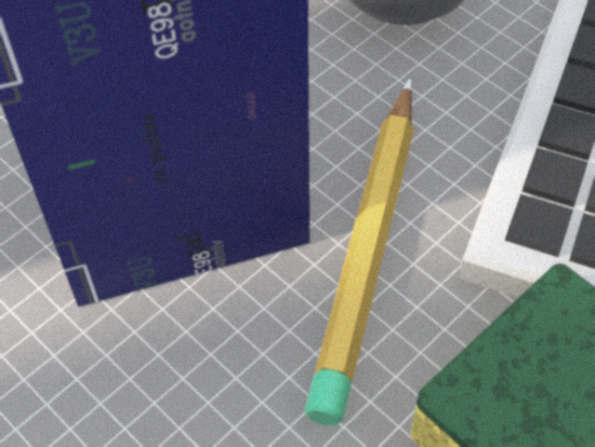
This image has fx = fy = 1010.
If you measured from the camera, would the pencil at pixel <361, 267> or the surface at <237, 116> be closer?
the surface at <237, 116>
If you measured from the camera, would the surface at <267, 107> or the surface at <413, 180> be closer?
the surface at <267, 107>
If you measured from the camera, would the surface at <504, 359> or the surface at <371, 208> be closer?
the surface at <504, 359>
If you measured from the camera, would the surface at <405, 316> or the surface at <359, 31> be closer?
the surface at <405, 316>
